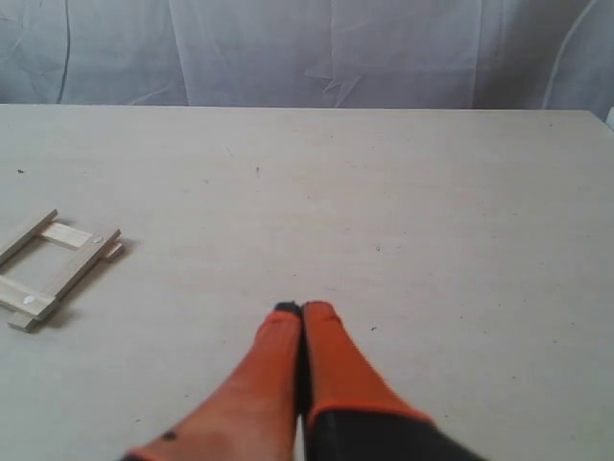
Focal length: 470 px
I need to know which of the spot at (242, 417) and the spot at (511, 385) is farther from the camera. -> The spot at (511, 385)
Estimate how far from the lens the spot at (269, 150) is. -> ~58.1 centimetres
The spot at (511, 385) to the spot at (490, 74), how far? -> ~57.4 centimetres
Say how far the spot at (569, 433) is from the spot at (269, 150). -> ~41.6 centimetres
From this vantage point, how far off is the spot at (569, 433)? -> ~27.9 centimetres
